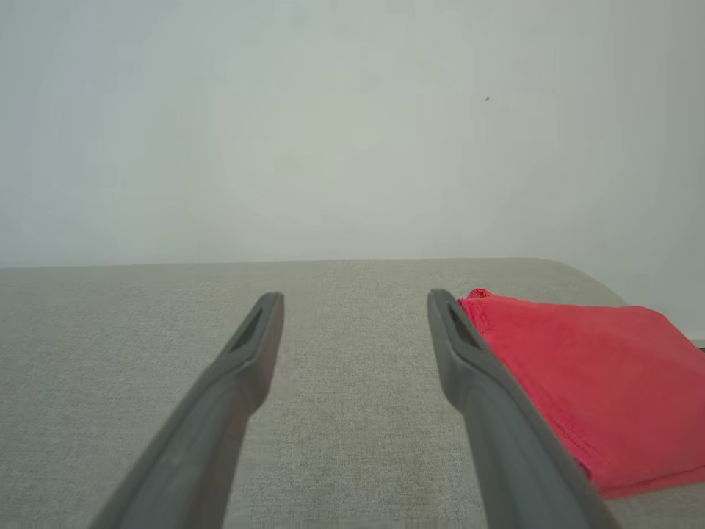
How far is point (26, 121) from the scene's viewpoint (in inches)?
22.55

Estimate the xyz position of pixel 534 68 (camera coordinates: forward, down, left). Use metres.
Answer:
(0.530, -0.288, -0.269)

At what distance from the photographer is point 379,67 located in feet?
1.762

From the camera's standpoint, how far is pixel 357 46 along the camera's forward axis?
52.8 centimetres

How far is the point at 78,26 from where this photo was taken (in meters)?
0.525

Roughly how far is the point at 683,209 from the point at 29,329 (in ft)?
3.096

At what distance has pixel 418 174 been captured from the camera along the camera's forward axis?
594 millimetres

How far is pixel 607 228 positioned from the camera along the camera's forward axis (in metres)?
0.620

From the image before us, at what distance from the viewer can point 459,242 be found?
63.7 centimetres

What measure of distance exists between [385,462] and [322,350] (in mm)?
113

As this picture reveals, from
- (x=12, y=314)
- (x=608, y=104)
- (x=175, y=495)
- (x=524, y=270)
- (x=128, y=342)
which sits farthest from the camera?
(x=608, y=104)

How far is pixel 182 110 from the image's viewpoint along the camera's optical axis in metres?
0.565

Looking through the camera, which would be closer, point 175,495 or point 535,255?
point 175,495

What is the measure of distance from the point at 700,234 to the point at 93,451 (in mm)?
914

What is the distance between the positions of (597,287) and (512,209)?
22.1 cm

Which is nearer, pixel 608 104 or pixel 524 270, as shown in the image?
pixel 524 270

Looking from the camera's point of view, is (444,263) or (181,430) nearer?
(181,430)

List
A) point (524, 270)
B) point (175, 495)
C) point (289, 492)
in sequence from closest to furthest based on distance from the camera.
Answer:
1. point (175, 495)
2. point (289, 492)
3. point (524, 270)

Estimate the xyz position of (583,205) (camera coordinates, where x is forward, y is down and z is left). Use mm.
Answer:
(605, -103, -400)

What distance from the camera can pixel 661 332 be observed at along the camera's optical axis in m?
0.281

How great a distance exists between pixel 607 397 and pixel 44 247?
2.773ft

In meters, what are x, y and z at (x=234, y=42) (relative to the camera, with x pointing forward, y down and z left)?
(0.530, -0.312, 0.165)

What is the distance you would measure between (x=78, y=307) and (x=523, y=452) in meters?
0.445
